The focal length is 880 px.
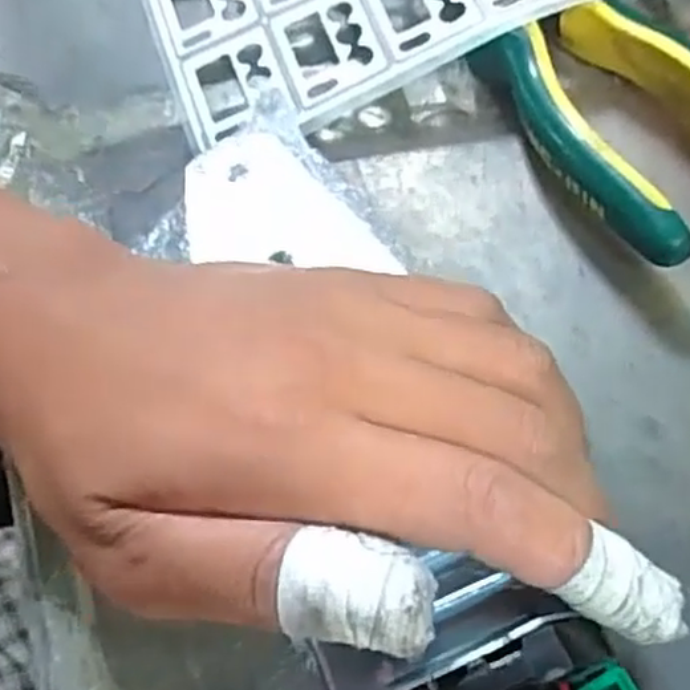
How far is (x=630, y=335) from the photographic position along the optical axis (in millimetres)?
241

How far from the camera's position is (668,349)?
23.8cm

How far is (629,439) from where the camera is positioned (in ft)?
0.740

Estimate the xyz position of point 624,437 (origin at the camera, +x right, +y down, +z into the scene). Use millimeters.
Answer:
(75, 25, 226)

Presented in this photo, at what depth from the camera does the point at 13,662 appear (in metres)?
0.355

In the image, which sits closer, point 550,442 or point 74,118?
point 550,442

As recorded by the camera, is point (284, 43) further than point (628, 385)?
Yes

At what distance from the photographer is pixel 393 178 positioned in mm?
283

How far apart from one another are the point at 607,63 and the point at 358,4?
82 mm

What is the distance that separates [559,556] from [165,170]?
0.623 ft

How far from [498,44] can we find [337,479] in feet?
0.552

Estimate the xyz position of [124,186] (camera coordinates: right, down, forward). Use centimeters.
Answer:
(-6.6, -4.7, 29.8)

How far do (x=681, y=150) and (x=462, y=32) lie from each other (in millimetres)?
77

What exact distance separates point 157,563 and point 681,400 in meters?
0.142

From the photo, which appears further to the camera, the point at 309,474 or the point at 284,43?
the point at 284,43

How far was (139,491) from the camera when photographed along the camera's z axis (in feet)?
0.571

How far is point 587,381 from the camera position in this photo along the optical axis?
9.26 inches

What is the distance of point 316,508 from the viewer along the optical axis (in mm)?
164

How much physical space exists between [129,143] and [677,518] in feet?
0.672

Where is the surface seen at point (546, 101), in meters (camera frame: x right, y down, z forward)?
(0.060, -0.069, 0.260)

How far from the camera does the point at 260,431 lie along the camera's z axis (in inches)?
6.56

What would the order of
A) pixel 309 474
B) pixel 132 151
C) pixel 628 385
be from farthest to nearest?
pixel 132 151, pixel 628 385, pixel 309 474

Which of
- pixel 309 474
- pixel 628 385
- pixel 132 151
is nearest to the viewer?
pixel 309 474
